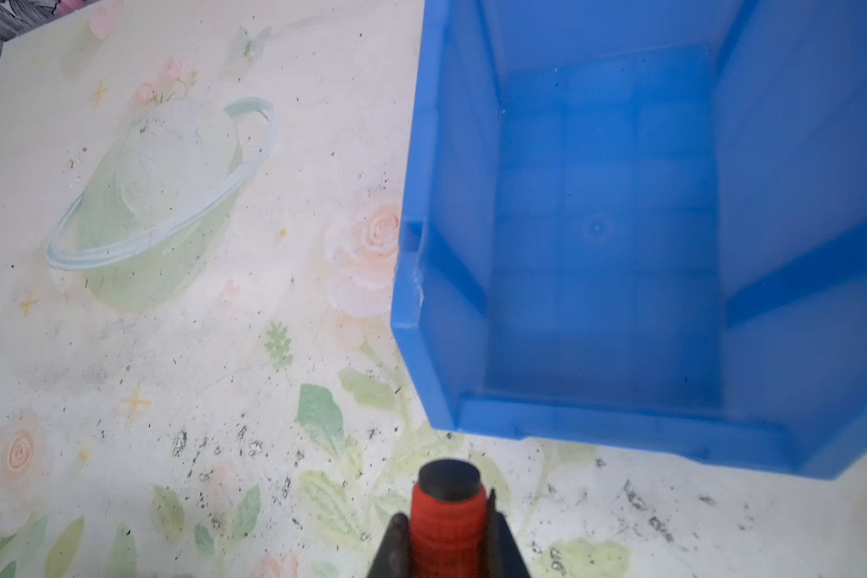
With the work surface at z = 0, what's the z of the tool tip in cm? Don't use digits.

Thirteen centimetres

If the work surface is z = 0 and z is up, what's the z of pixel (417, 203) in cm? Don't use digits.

Eleven centimetres

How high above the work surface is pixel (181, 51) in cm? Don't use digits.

Zero centimetres

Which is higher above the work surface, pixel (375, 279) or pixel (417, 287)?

Pixel (417, 287)

